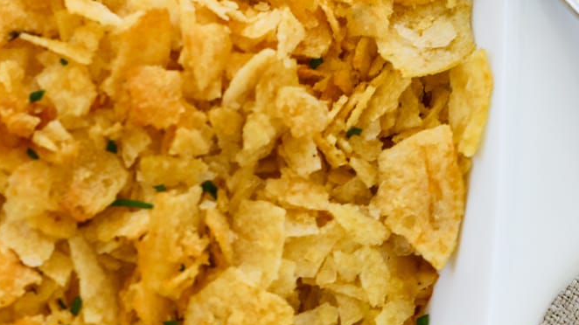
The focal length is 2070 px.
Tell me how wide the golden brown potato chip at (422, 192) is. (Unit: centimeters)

1.6 cm.

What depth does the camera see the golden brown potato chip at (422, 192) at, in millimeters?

376 mm.

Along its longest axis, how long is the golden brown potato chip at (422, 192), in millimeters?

24 mm.

